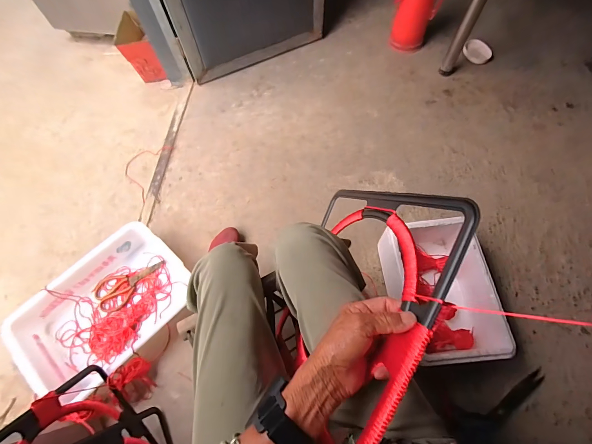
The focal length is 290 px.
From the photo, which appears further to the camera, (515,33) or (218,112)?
(515,33)

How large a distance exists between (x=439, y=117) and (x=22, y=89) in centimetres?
172.0

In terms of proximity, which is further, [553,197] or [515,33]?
[515,33]

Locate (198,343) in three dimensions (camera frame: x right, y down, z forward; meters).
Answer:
(-0.135, 0.168, 0.407)

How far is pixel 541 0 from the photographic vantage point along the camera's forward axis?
3.763ft

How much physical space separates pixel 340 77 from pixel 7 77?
1467 millimetres

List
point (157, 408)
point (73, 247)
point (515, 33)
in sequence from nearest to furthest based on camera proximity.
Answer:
point (157, 408)
point (73, 247)
point (515, 33)

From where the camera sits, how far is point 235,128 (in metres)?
1.09

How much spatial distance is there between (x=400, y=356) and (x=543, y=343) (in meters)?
0.74

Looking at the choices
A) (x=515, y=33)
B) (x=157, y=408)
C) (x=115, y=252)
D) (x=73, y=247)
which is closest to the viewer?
(x=157, y=408)

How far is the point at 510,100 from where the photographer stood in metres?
1.13

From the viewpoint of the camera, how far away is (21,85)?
1.26 m

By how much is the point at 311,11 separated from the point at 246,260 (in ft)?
3.77

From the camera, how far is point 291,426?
27.5 cm

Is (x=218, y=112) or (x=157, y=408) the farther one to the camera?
(x=218, y=112)

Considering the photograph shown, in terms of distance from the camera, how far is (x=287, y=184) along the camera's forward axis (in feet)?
3.33

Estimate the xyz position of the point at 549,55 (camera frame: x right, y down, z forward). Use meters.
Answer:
(1.044, -0.685, 1.204)

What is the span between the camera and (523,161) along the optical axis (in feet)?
3.34

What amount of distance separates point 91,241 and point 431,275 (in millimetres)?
1088

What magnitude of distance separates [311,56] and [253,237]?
3.021ft

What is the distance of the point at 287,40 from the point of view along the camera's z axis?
1220 millimetres

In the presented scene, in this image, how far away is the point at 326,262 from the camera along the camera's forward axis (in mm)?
395

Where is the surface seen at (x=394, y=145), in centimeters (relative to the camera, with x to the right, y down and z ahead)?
(35.1, -27.3, 104.3)
